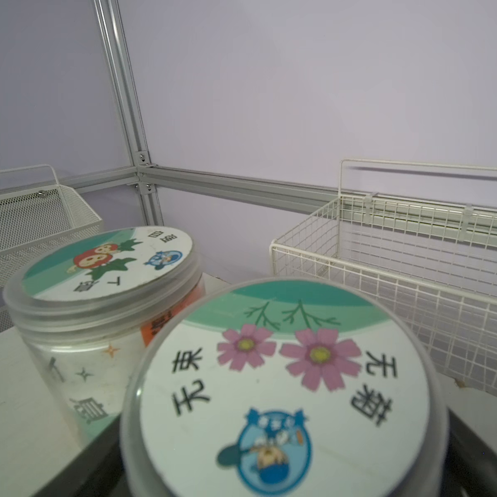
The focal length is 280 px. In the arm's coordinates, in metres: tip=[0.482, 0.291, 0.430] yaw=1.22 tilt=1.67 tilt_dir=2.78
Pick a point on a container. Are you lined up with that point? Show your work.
Container: pixel (284, 390)
Where the gripper would land if it went straight down: (283, 401)
Gap right in the picture: about 0.001 m
Gap up in the picture: about -0.020 m (measured in the arm's xy plane; from this camera angle, the point appears above the landing spot)
Picture right, in the arm's axes = (cos(yaw), sin(yaw)) = (cos(1.22), sin(1.22)) = (0.344, 0.939)
Picture up, in the arm's axes = (-sin(yaw), cos(yaw)) = (-0.939, 0.344)
Move = gap right * picture right + gap up * picture up = 0.001 * (0.344, 0.939) + (-0.020) * (-0.939, 0.344) = (0.019, -0.006) m
New position = tip + move = (0.482, 0.291) + (0.019, -0.006) = (0.501, 0.285) m
Length of the move = sqrt(0.019^2 + (-0.006)^2) = 0.01992 m
Lined up (within 0.02 m)? 0.01992 < 0.02, so yes
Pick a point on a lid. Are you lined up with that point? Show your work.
Lid: pixel (121, 273)
Where the gripper would land if it went straight down: (283, 401)
Gap right in the picture: about -0.072 m
Gap up in the picture: about 0.042 m
Picture right, in the arm's axes = (cos(yaw), sin(yaw)) = (cos(1.22), sin(1.22)) = (0.344, 0.939)
Picture up, in the arm's axes = (-sin(yaw), cos(yaw)) = (-0.939, 0.344)
Move = gap right * picture right + gap up * picture up = -0.072 * (0.344, 0.939) + 0.042 * (-0.939, 0.344) = (-0.064, -0.053) m
New position = tip + move = (0.482, 0.291) + (-0.064, -0.053) = (0.418, 0.238) m
Length of the move = sqrt((-0.064)^2 + (-0.053)^2) = 0.083 m
Lined up (within 0.02 m)? 0.083 >= 0.02, so no
